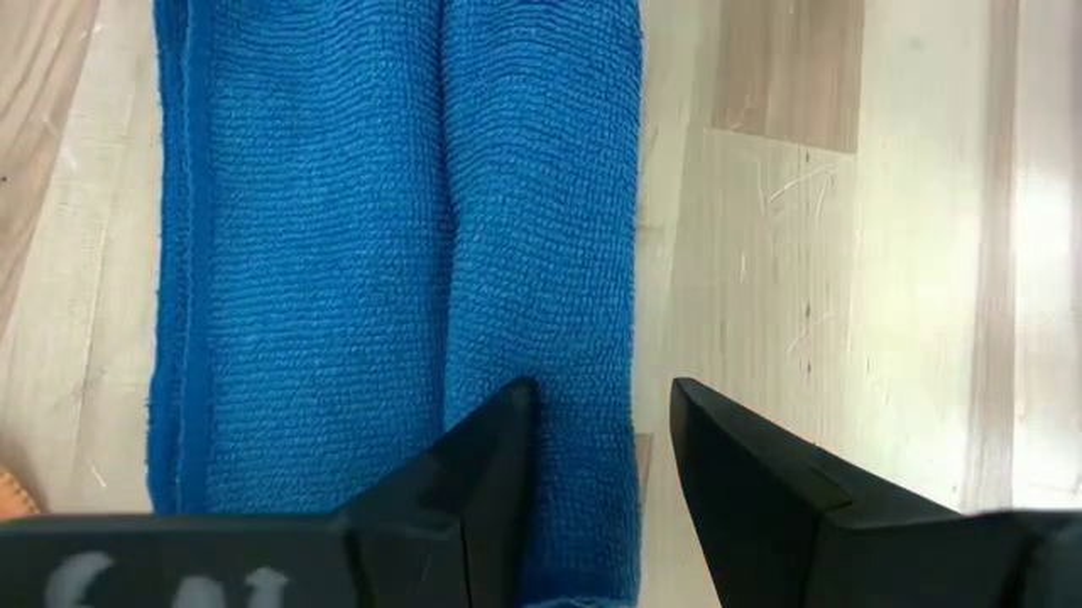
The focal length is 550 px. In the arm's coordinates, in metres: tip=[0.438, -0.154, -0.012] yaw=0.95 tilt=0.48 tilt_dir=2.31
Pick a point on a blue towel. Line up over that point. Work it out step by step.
Blue towel: pixel (575, 338)
Going straight down, the gripper lands at: (596, 405)
Offset right in the image ≈ -0.005 m
Offset up in the image ≈ 0.012 m
Image right, in the arm's axes = (cos(yaw), sin(yaw)) = (cos(0.95), sin(0.95)) = (0.582, 0.813)
Image up, in the arm's axes = (-sin(yaw), cos(yaw)) = (-0.813, 0.582)
Move = offset right × image right + offset up × image up = -0.005 × (0.582, 0.813) + 0.012 × (-0.813, 0.582) = (-0.013, 0.003) m
Target = tip + move = (0.438, -0.154) + (-0.013, 0.003) = (0.425, -0.151) m
Distance to move = √((-0.013)² + 0.003²) = 0.013 m
Lined up before moving (within 0.02 m)? 0.013 < 0.02, so yes
